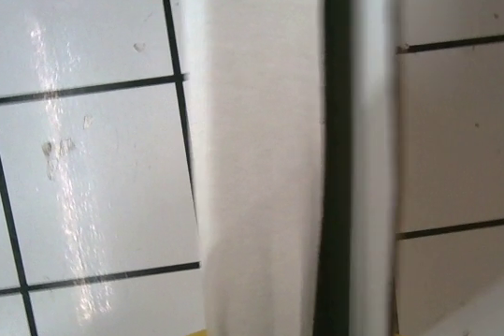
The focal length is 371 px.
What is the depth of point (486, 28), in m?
0.197
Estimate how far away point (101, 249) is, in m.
0.199
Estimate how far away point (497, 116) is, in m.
0.202
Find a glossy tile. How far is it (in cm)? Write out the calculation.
Pixel: (69, 169)
Edges: (9, 196), (187, 171)
Span in the image = √((187 - 9)² + (196 - 171)²) = 180 px
True span ≈ 9.5 cm
Depth = focal length × true span / span in the image = 371 × 9.5 / 180 = 19.6 cm
